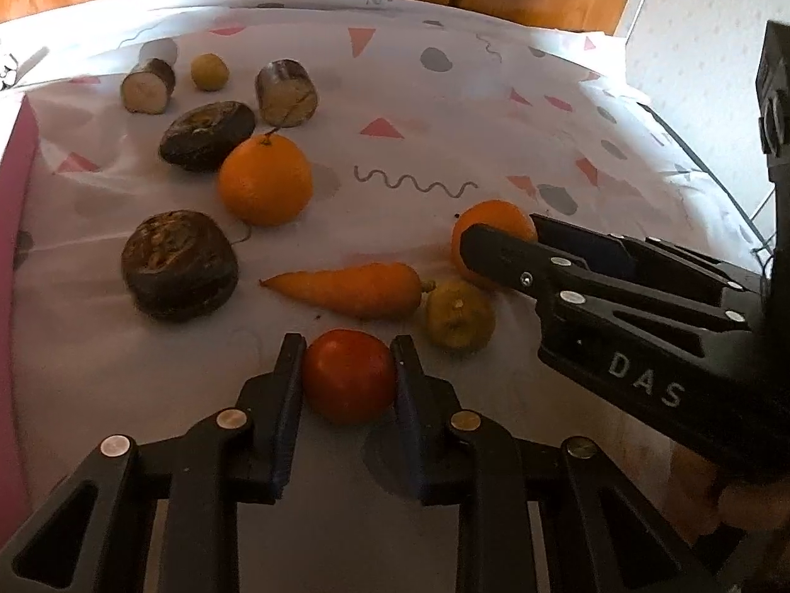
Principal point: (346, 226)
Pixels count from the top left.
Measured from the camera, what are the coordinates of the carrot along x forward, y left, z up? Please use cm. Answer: [13.7, -1.2, -1.7]
